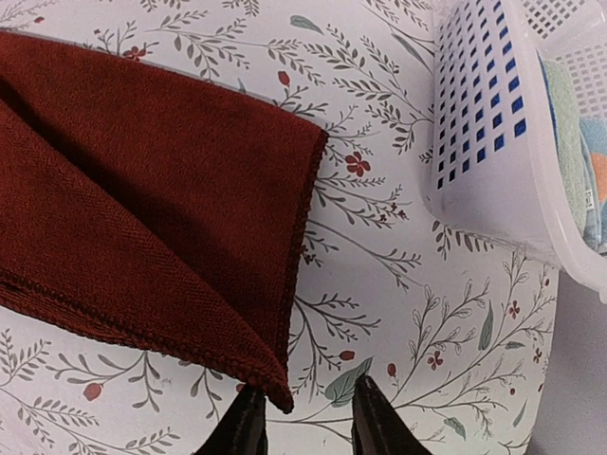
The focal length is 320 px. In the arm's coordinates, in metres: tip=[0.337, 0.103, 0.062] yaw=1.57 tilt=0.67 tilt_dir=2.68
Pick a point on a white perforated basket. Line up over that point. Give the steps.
White perforated basket: at (494, 184)
Going straight down, the gripper lands at: (284, 366)
Offset right in the image ~ 0.076 m
Offset up in the image ~ 0.070 m
Image right, in the arm's axes = (cos(yaw), sin(yaw)) = (cos(1.57), sin(1.57)) = (0.001, 1.000)
Image up, in the arm's axes = (-sin(yaw), cos(yaw)) = (-1.000, 0.001)
Move = offset right * image right + offset up * image up = 0.076 * (0.001, 1.000) + 0.070 * (-1.000, 0.001) = (-0.070, 0.076) m
New position = tip + move = (0.337, 0.103) + (-0.070, 0.076) = (0.267, 0.179) m
Length of the move = sqrt((-0.070)**2 + 0.076**2) = 0.103 m
Already lined up (within 0.02 m)? 0.103 >= 0.02, so no
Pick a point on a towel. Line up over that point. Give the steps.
Towel: at (156, 185)
Going straight down, the gripper lands at: (284, 366)
Offset right in the image ~ -0.052 m
Offset up in the image ~ 0.076 m
Image right, in the arm's axes = (cos(yaw), sin(yaw)) = (cos(1.57), sin(1.57)) = (0.001, 1.000)
Image up, in the arm's axes = (-sin(yaw), cos(yaw)) = (-1.000, 0.001)
Move = offset right * image right + offset up * image up = -0.052 * (0.001, 1.000) + 0.076 * (-1.000, 0.001) = (-0.076, -0.052) m
New position = tip + move = (0.337, 0.103) + (-0.076, -0.052) = (0.261, 0.051) m
Length of the move = sqrt((-0.076)**2 + (-0.052)**2) = 0.092 m
Already lined up (within 0.02 m)? 0.092 >= 0.02, so no
